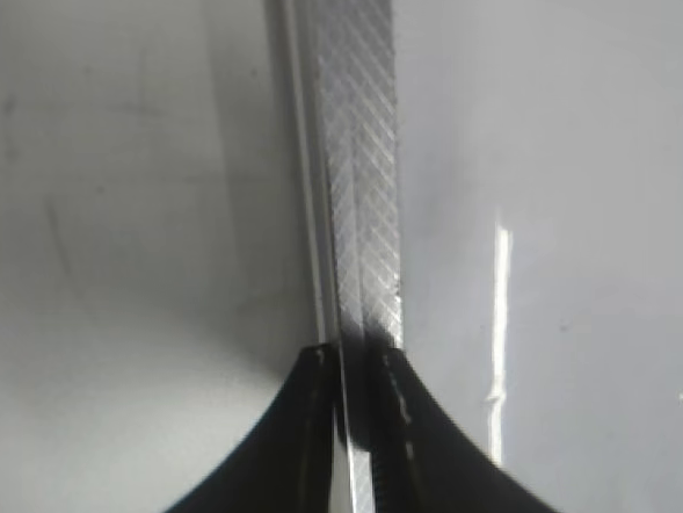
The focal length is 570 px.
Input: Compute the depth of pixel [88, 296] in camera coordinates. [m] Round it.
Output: 0.10
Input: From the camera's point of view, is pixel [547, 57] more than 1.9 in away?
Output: yep
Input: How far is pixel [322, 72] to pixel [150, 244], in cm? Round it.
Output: 4
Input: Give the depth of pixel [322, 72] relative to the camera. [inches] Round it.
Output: 4
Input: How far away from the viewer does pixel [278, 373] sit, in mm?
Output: 120
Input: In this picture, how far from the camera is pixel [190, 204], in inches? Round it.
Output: 4
